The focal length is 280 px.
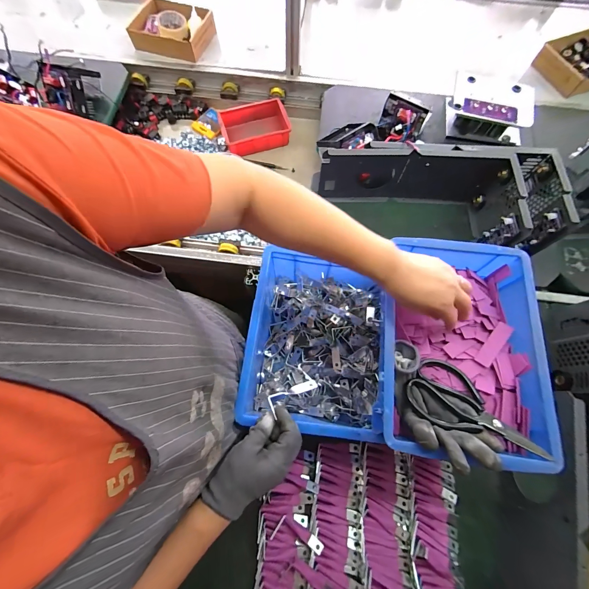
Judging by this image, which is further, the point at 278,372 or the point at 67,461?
the point at 278,372

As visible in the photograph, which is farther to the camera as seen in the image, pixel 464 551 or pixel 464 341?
pixel 464 551

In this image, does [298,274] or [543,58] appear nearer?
[298,274]

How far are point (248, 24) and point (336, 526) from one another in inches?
65.95

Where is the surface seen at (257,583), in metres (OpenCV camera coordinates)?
(-0.059, 0.456, 0.446)

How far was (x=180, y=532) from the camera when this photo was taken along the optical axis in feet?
1.021

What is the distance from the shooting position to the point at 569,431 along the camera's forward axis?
1.354ft

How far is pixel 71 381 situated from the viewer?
182 mm

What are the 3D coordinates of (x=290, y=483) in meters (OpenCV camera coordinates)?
(-0.008, 0.330, 0.492)

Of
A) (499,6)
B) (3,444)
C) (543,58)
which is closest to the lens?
(3,444)

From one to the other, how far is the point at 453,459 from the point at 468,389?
4.55 inches

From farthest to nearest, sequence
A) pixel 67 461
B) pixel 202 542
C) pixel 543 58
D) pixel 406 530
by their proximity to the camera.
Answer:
1. pixel 543 58
2. pixel 406 530
3. pixel 202 542
4. pixel 67 461

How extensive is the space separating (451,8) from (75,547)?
1.580 m

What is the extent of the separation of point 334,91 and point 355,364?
0.788m

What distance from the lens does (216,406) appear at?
13.85 inches

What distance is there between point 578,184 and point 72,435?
1.080 metres

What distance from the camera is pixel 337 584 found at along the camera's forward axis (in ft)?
1.478

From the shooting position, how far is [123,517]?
0.206 metres

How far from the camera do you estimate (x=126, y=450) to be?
21.6cm

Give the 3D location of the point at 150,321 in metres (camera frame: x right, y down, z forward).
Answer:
(-0.123, 0.023, 0.241)

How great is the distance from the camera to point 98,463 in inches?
7.80

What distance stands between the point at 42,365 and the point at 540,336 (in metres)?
0.540

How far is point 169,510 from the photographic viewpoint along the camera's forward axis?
0.257 metres
